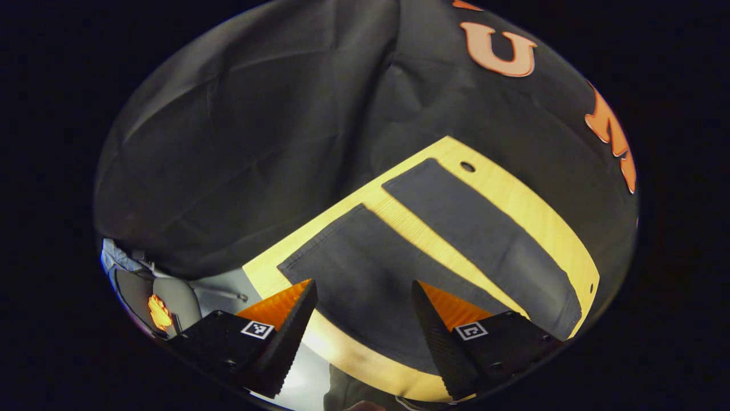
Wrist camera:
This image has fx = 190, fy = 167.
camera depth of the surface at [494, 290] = 25.4 cm
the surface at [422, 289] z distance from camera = 12.6 cm
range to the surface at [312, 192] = 85.5 cm
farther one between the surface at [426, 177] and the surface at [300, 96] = the surface at [300, 96]
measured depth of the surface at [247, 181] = 60.1 cm
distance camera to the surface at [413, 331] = 21.9 cm
